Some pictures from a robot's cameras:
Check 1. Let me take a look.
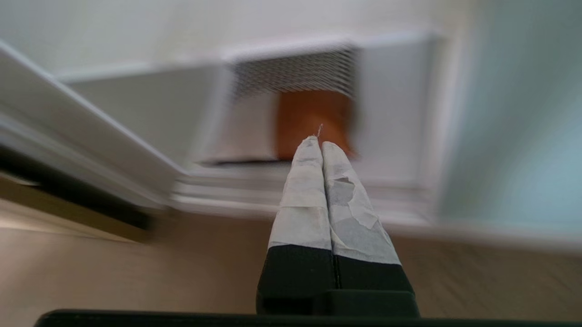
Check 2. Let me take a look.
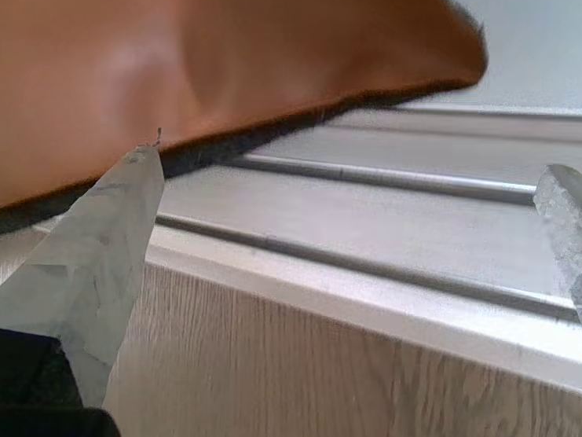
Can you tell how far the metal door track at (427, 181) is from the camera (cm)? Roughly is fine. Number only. 21
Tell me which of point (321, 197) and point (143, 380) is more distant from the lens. point (143, 380)
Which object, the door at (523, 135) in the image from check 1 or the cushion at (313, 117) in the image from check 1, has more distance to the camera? cushion
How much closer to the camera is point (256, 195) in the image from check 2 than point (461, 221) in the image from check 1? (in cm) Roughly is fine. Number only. 35
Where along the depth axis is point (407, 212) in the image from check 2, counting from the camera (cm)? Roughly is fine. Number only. 22
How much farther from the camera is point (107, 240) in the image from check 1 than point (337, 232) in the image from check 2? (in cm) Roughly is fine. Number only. 76
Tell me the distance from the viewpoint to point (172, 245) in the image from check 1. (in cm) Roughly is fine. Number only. 92
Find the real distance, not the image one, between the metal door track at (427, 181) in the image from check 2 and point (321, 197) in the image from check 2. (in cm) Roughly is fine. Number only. 5
